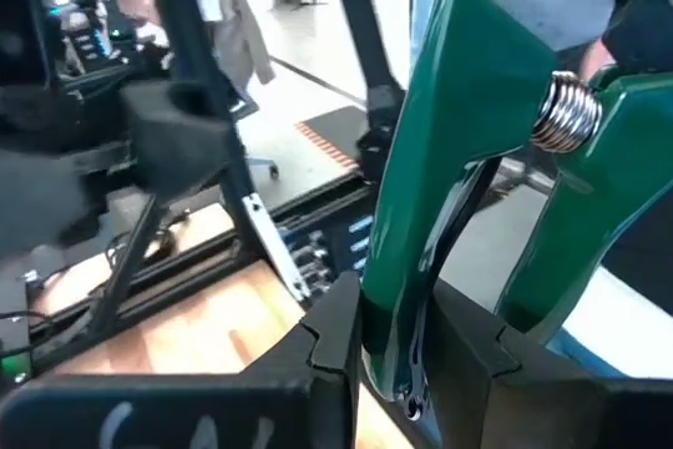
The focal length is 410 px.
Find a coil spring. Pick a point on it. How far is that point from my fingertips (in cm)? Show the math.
Where the fingertips would meet: at (389, 298), depth ≈ 11.0 cm
Coil spring: at (568, 111), depth ≈ 7.2 cm
Ahead = object depth − fingertip depth = 7.2 − 11.0 = -3.8 cm
Right of the fingertips ≈ 2.9 cm
Down from the fingertips ≈ -4.0 cm
Distance = √(ahead² + right² + down²) = √((-3.8)² + 2.9² + (-4.0)²) = 6.2 cm
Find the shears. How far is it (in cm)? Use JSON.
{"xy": [389, 327], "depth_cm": 8.8}
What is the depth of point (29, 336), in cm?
48.9
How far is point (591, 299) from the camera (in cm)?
51.6
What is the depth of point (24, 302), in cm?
53.2
